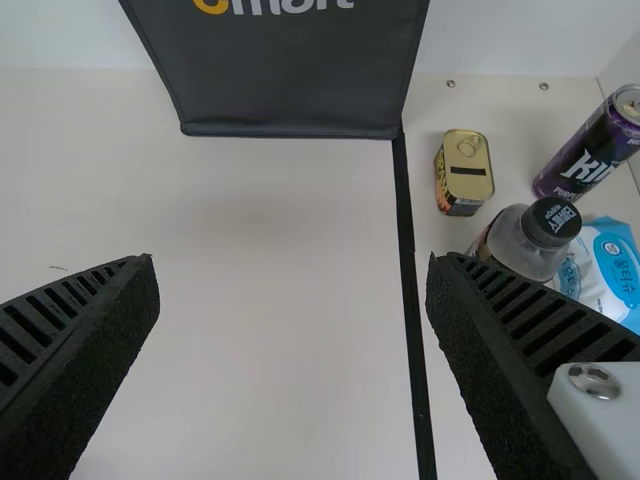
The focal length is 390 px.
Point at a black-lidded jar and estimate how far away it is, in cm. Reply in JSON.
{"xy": [530, 239], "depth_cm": 31.6}
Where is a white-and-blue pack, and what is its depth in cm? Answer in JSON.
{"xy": [608, 270], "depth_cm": 41.4}
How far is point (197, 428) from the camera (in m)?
0.39
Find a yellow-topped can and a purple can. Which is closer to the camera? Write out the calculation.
Yellow-topped can: pixel (465, 169), depth ≈ 47.2 cm
Purple can: pixel (592, 144), depth ≈ 41.0 cm
Compare the depths: 41.0 < 47.2
Closer: purple can
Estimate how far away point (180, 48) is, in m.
0.43
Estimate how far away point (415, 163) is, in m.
0.53
